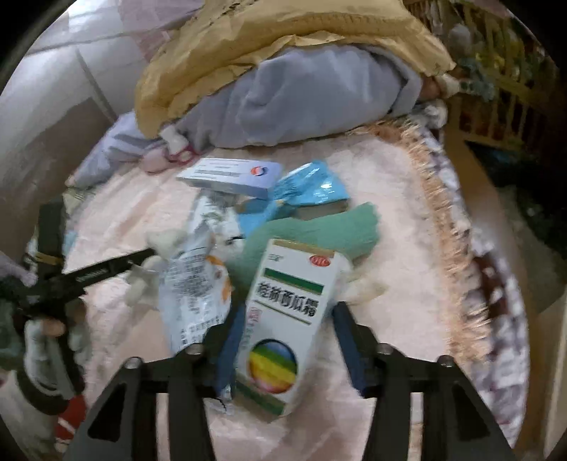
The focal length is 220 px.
[INFO] the surface at x=309, y=85 rearward offset from the surface at x=387, y=371: 14 cm
[INFO] the surface at x=347, y=331 depth from viewpoint: 9 cm
[INFO] the surface at x=127, y=329 z distance from camera: 23 cm
[INFO] nearer item, the surface at x=465, y=275 vs the surface at x=156, y=244: the surface at x=465, y=275
[INFO] Euclidean the surface at x=297, y=302–the surface at x=387, y=371: 6 cm
[INFO] estimated 3D distance, the surface at x=309, y=85 to the surface at x=127, y=329: 39 cm
[INFO] depth to the surface at x=297, y=302: 12 cm
